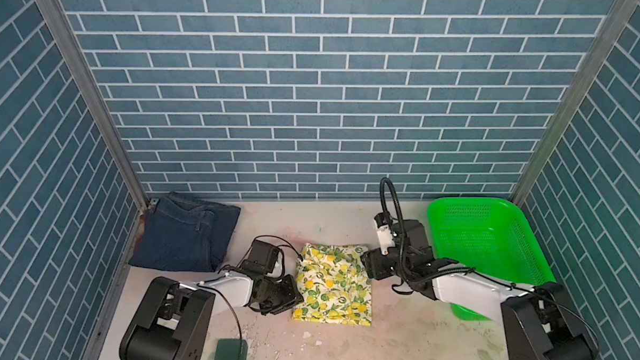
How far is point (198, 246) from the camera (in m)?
1.027
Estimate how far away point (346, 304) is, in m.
0.980
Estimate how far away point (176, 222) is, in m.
1.092
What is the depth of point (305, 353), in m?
0.923
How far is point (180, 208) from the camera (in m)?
1.114
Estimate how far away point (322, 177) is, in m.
1.209
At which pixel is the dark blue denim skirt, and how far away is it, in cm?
(181, 231), 107.6 cm
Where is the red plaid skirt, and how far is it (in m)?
(143, 218), 1.123 m
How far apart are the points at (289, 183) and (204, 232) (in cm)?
32.0
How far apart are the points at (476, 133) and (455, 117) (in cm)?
9.0
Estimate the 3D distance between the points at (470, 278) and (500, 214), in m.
0.567
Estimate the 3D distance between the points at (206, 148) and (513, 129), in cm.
86.5
